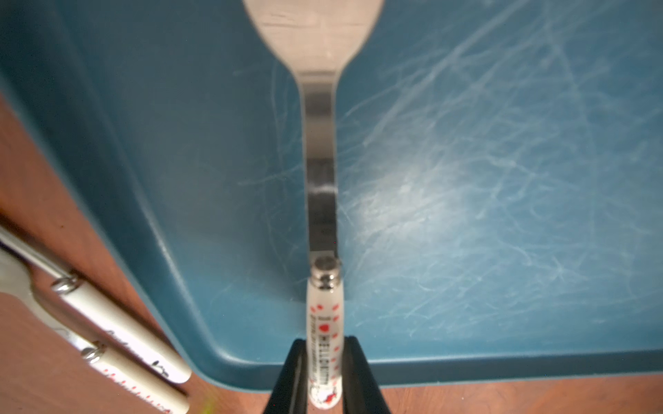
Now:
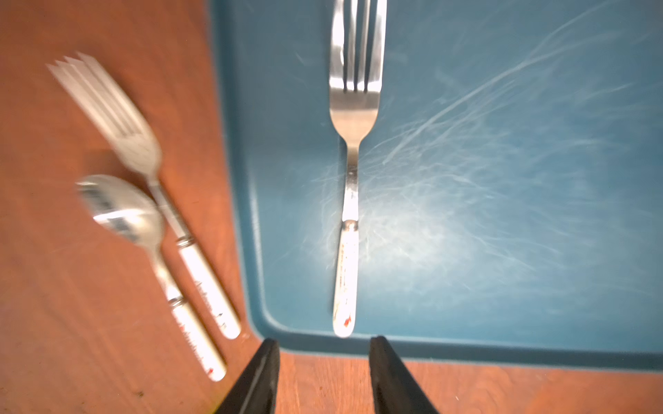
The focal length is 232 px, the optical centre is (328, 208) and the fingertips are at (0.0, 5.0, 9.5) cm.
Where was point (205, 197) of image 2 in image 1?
[73, 220]
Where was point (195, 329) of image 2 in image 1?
[130, 378]
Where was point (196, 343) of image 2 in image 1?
[139, 390]
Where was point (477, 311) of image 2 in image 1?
[498, 327]
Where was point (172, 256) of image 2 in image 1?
[57, 302]
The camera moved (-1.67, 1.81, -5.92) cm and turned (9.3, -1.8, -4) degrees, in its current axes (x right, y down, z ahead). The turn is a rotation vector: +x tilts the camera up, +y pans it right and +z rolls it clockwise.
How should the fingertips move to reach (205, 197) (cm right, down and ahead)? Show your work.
Same point in image 1: (73, 220)
Lens distortion: small
Corrected for the turn = (73, 220) rotated by (-9.3, 1.8, 4) degrees = (83, 240)
Disparity in x = 83 - 205 = -122 px
Pixels from centre = 83 - 328 = -245 px
Depth = (focal length × move right - pixels from centre × move ahead) / disparity = (232 × (-1.67) - (-245) × (-5.92)) / (-122) = (-387.44 - 1450.4) / (-122) = -1837.84 / (-122) = 15.1 cm
Right of the camera = (x - centre x) × depth / focal length = (205 - 328) × 15.1 / 232 = -8.0 cm
Down from the camera = (y - centre y) × depth / focal length = (197 - 208) × 15.1 / 232 = -0.7 cm
From the fingertips = (right, down, depth) - fingertips = (-8.0, -0.7, 15.1) - (0.0, 5.0, 9.5) = (-8.0, -5.7, 5.6) cm
Is that point where the fingertips would close? no
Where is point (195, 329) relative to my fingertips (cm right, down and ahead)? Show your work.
Same point in image 1: (130, 378)
Lens distortion: small
Corrected for the turn = (130, 378) rotated by (-9.3, 1.8, 4) degrees = (102, 421)
Disparity in x = 102 - 195 = -93 px
Pixels from centre = 102 - 328 = -226 px
Depth = (focal length × move right - pixels from centre × move ahead) / disparity = (232 × (-1.67) - (-226) × (-5.92)) / (-93) = (-387.44 - 1337.92) / (-93) = -1725.36 / (-93) = 18.6 cm
Right of the camera ≈ -10.7 cm
Down from the camera ≈ 9.2 cm
From the fingertips = (right, down, depth) - fingertips = (-10.7, 9.2, 18.6) - (0.0, 5.0, 9.5) = (-10.7, 4.2, 9.1) cm
Is that point where the fingertips would close? no
